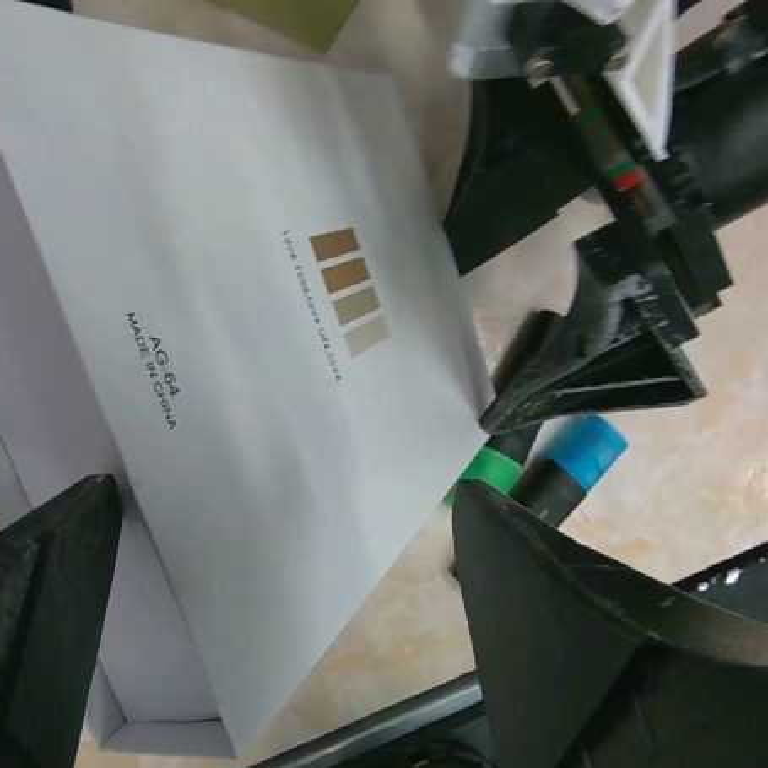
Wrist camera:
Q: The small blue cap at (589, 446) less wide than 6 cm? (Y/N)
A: Y
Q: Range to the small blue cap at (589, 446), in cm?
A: 35.0 cm
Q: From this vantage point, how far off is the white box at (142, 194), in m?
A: 0.159 m
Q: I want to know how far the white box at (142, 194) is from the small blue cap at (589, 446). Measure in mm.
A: 269 mm
